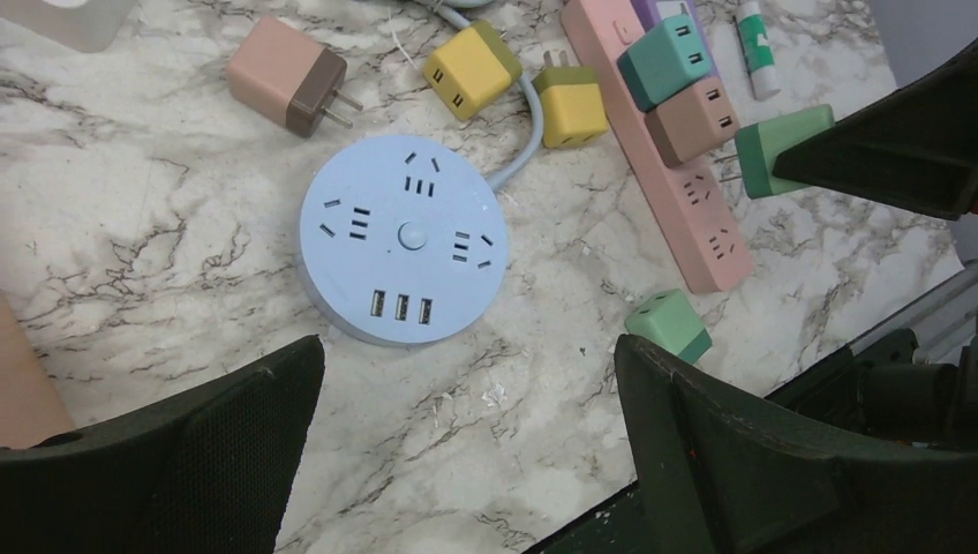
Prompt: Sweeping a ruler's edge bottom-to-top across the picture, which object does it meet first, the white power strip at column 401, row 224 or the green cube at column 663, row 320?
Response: the green cube

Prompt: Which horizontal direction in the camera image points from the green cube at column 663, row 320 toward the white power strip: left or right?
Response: left

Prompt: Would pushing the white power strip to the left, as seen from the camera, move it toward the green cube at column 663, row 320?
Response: no

